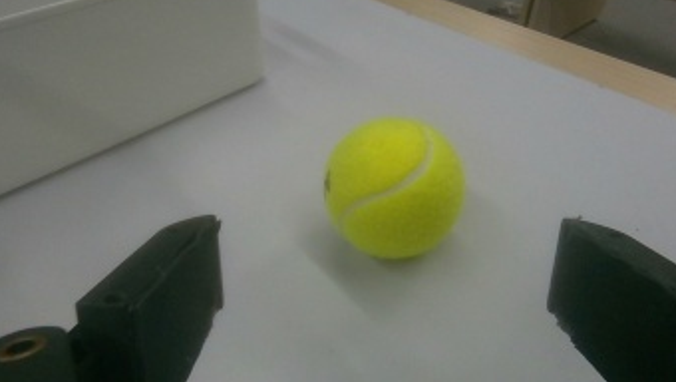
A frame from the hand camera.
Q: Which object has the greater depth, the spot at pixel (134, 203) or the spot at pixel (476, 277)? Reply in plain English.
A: My answer is the spot at pixel (134, 203).
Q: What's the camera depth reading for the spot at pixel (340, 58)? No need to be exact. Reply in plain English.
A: Roughly 387 mm.
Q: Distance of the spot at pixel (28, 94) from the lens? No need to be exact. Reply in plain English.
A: 244 mm or so.
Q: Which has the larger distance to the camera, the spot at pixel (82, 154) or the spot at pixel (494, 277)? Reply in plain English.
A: The spot at pixel (82, 154) is more distant.
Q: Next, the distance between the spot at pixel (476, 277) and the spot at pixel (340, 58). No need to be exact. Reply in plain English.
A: It comes to 245 mm.
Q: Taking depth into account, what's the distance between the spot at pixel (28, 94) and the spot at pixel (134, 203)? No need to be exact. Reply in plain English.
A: approx 81 mm
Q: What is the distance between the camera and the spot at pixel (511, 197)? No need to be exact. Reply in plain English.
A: It's about 255 mm away.
